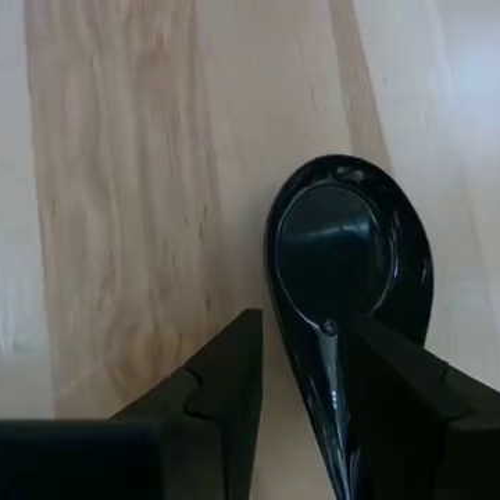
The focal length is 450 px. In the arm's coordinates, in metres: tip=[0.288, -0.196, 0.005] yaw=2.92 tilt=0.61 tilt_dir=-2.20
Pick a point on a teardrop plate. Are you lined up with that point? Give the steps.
Teardrop plate: pixel (342, 271)
Spot straight below the gripper: (296, 333)
Gap right in the picture ≈ 0.014 m
Gap up in the picture ≈ 0.016 m
Picture right, in the arm's axes = (cos(yaw), sin(yaw)) = (cos(2.92), sin(2.92)) = (-0.976, 0.220)
Picture up, in the arm's axes = (-sin(yaw), cos(yaw)) = (-0.220, -0.976)
Move = gap right * picture right + gap up * picture up = 0.014 * (-0.976, 0.220) + 0.016 * (-0.220, -0.976) = (-0.017, -0.013) m
Target = tip + move = (0.288, -0.196) + (-0.017, -0.013) = (0.271, -0.209) m
Length of the move = sqrt((-0.017)^2 + (-0.013)^2) = 0.021 m
Lined up (within 0.02 m)? 0.021 >= 0.02, so no
